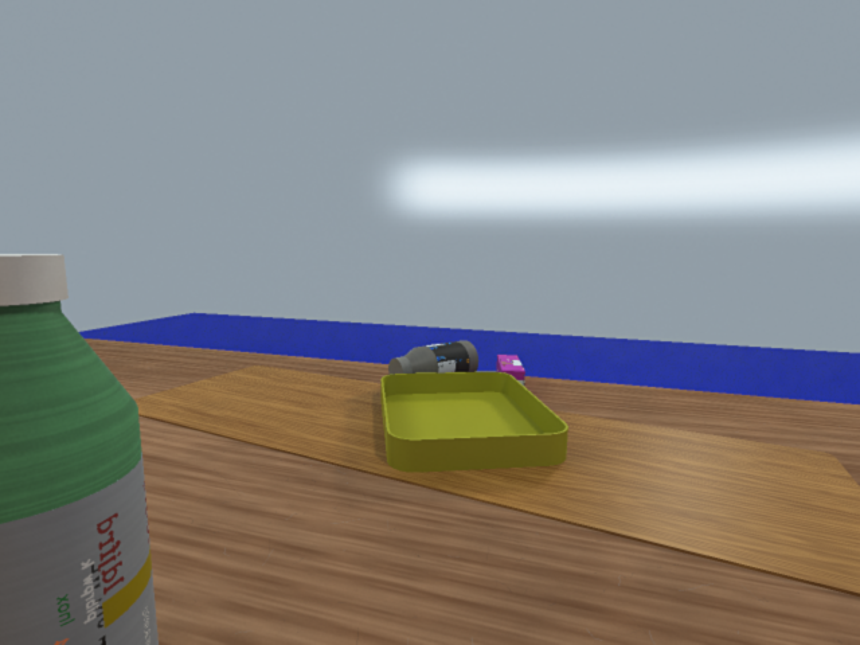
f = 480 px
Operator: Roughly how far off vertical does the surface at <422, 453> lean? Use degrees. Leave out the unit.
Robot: 0
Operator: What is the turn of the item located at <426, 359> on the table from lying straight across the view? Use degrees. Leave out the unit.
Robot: 38
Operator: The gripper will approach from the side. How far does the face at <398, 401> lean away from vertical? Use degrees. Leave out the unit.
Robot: 89
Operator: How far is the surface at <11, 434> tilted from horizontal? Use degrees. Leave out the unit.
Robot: 62
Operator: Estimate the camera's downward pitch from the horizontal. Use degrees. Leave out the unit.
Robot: 9
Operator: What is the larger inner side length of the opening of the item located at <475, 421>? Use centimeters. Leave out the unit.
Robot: 18
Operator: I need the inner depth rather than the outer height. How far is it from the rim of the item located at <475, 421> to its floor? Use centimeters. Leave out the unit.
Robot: 2
